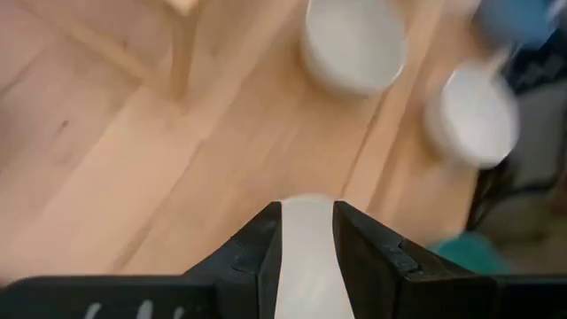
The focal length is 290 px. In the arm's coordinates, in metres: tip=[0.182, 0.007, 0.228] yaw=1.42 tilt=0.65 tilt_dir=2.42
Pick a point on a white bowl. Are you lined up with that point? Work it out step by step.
White bowl: at (353, 39)
Spot straight below the gripper: (216, 215)
Offset right in the image ≈ 0.175 m
Offset up in the image ≈ 0.246 m
Image right, in the arm's axes = (cos(yaw), sin(yaw)) = (cos(1.42), sin(1.42)) = (0.150, 0.989)
Image up, in the arm's axes = (-sin(yaw), cos(yaw)) = (-0.989, 0.150)
Move = offset right × image right + offset up × image up = 0.175 × (0.150, 0.989) + 0.246 × (-0.989, 0.150) = (-0.217, 0.210) m
New position = tip + move = (0.182, 0.007) + (-0.217, 0.210) = (-0.035, 0.217) m
Distance to move = √((-0.217)² + 0.210²) = 0.302 m
Lined up (within 0.02 m)? 0.302 ≥ 0.02, so no
